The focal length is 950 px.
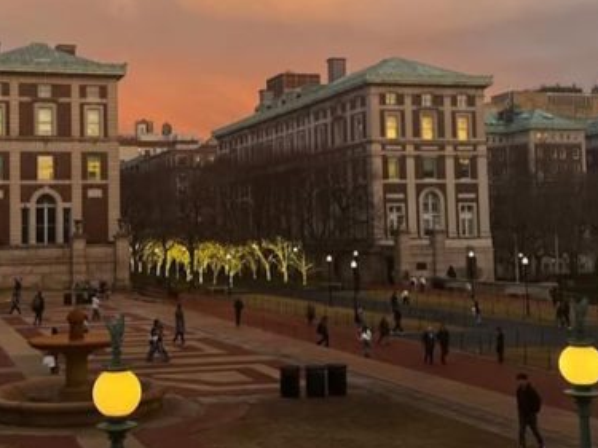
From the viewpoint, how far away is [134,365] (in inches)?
1330

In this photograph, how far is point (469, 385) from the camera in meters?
30.0

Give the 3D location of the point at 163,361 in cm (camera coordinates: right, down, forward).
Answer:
(-497, 500, 3463)

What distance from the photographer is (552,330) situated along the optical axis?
1884 inches

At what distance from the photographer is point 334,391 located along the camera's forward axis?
2736 cm

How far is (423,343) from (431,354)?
2.90m

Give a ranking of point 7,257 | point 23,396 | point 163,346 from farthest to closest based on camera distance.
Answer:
point 7,257
point 163,346
point 23,396

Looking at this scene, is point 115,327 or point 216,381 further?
point 216,381

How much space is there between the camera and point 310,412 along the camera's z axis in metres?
24.9

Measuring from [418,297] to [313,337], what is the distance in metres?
28.6

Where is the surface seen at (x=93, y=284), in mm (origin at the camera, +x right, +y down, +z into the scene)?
(-16374, 4851, 74651)

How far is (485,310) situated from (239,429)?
39657 millimetres

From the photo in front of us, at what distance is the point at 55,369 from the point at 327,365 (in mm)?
9196

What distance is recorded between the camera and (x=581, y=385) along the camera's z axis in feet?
32.3

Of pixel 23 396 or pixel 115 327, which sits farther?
pixel 23 396

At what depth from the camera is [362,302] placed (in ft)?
216

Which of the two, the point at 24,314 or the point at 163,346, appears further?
the point at 24,314

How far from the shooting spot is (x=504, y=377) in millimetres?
31649

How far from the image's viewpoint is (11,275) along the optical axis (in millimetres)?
74672

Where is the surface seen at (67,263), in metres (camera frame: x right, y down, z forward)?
(-18.80, 3.28, 76.01)

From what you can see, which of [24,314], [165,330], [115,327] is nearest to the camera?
[115,327]

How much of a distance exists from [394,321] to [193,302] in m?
21.0

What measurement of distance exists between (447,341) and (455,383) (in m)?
4.21
